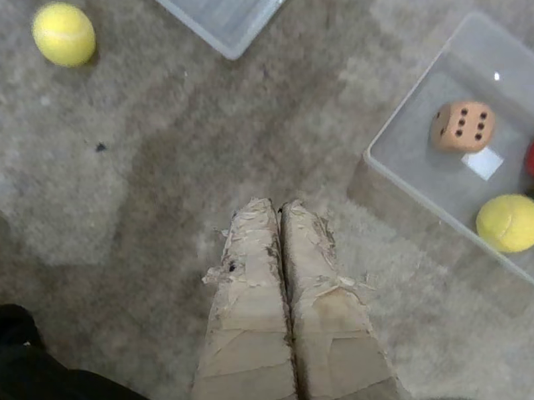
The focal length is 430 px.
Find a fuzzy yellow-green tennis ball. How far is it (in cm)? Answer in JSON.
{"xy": [511, 217], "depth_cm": 44.4}
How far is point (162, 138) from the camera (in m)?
0.514
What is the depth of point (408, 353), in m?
0.526
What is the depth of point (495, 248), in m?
0.463
